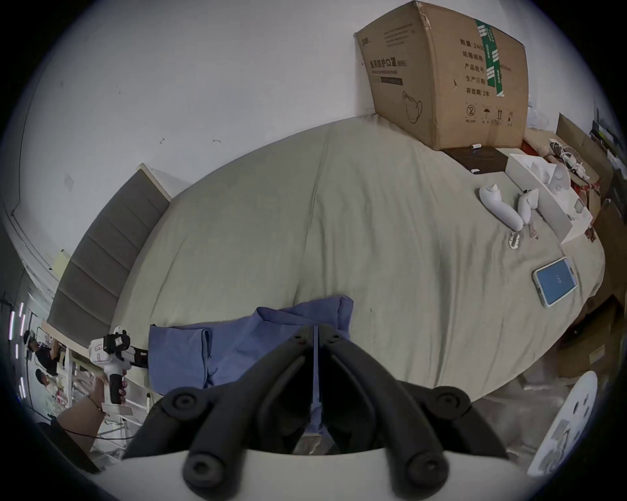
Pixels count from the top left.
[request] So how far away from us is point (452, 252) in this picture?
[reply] approximately 10.2 inches
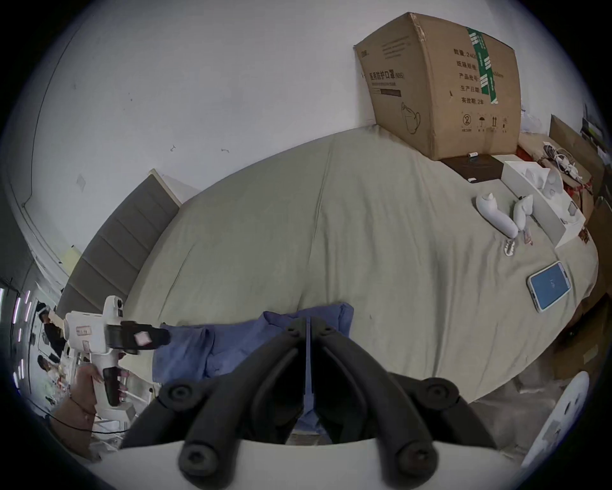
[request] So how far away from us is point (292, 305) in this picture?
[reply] approximately 12.4 inches
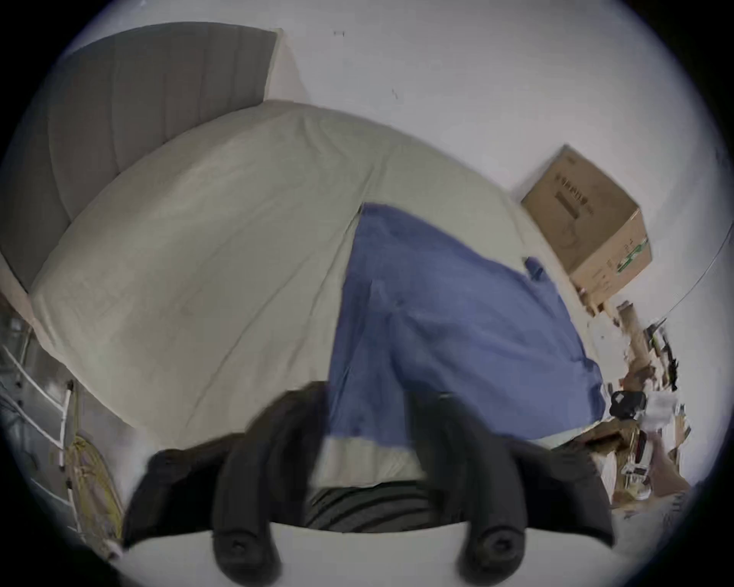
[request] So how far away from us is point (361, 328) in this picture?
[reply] approximately 8.1 inches
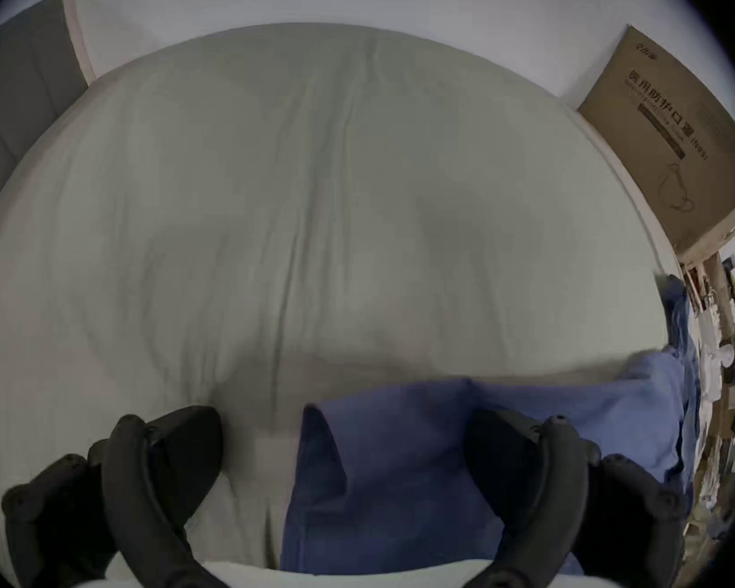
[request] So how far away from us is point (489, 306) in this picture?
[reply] approximately 4.2 inches
